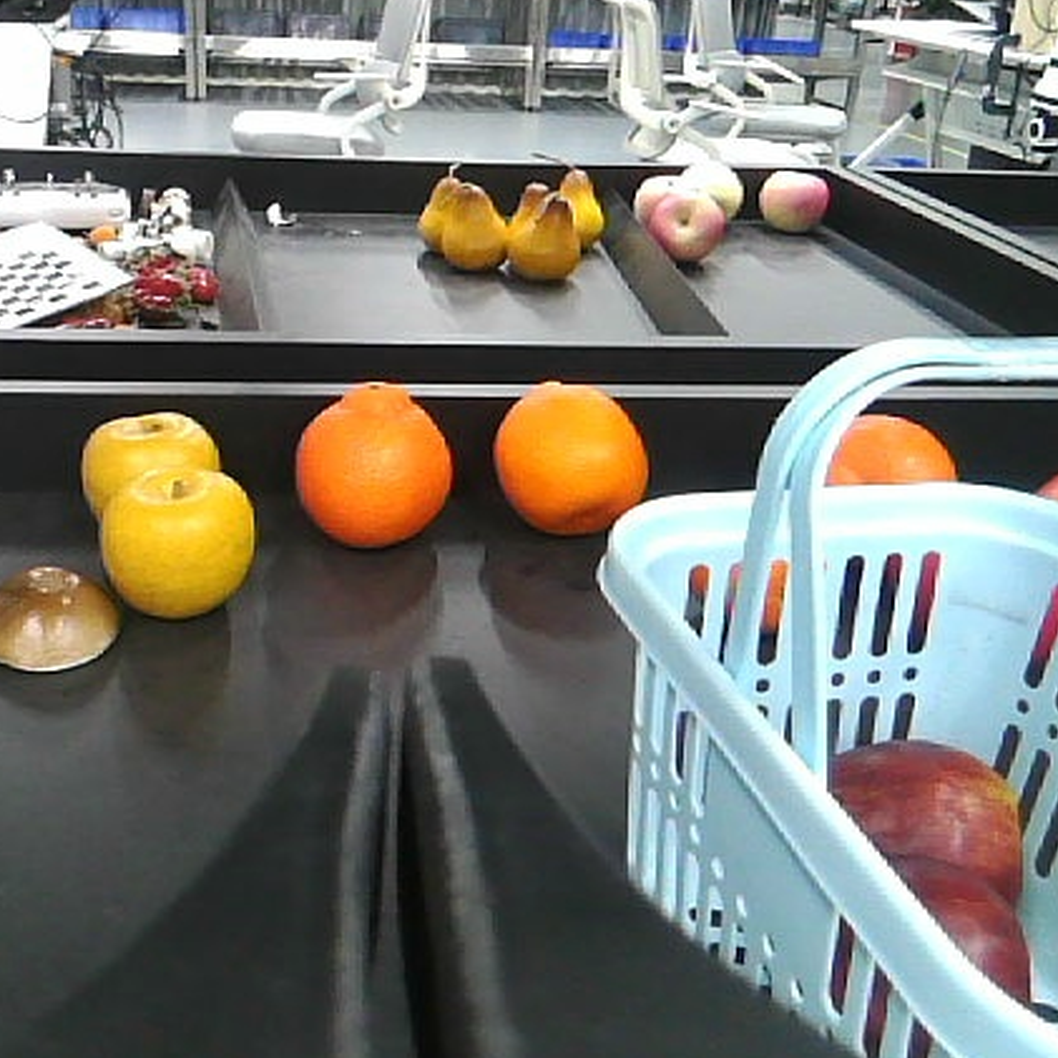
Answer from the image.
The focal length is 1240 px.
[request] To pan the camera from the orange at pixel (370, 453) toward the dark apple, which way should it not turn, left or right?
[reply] left
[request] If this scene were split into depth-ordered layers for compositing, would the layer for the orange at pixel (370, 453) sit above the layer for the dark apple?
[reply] no
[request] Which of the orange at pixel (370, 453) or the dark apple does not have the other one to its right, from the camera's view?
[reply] the dark apple
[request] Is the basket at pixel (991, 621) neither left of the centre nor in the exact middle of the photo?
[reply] yes
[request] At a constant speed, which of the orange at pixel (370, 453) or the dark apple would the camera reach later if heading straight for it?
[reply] the orange
